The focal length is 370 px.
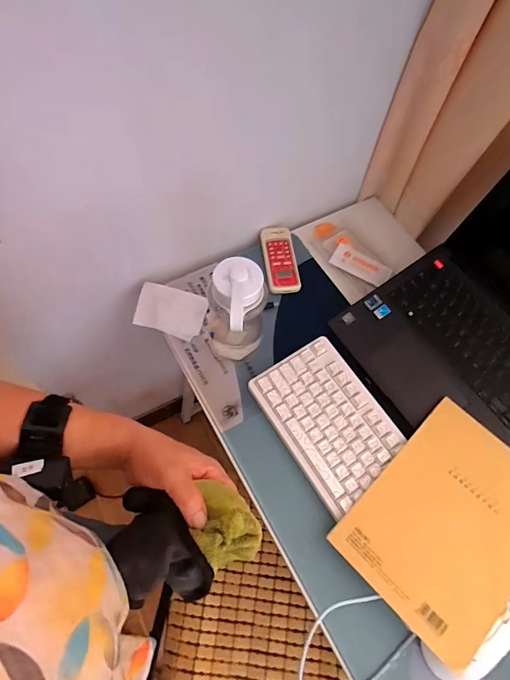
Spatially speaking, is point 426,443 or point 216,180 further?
point 216,180

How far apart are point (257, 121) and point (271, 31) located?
0.144m

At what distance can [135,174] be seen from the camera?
0.480 m

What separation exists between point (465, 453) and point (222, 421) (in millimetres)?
333

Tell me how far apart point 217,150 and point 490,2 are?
36.3cm

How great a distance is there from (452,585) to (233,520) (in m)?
0.312

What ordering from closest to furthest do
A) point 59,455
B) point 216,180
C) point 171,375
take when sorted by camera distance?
point 59,455 → point 216,180 → point 171,375

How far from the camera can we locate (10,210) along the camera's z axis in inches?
19.32

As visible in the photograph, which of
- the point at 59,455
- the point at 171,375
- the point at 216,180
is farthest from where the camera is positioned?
the point at 171,375

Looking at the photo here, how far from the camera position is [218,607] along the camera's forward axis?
0.733 m

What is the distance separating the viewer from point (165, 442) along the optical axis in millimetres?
355

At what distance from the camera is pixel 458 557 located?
453mm

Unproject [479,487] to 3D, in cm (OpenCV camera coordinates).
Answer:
(28.9, 18.9, 48.0)

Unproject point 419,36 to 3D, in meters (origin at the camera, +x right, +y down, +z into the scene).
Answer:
(0.225, -0.416, 0.513)

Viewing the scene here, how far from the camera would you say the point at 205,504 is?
0.330m

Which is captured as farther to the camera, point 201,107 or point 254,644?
point 254,644

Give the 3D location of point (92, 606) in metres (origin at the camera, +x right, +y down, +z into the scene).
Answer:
(-0.102, 0.168, 0.236)

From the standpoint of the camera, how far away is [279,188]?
2.113 ft

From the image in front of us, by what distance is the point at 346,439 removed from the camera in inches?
20.34

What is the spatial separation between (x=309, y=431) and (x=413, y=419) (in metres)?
0.150

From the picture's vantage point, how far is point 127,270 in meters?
0.672

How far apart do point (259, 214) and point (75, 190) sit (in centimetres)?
31.7
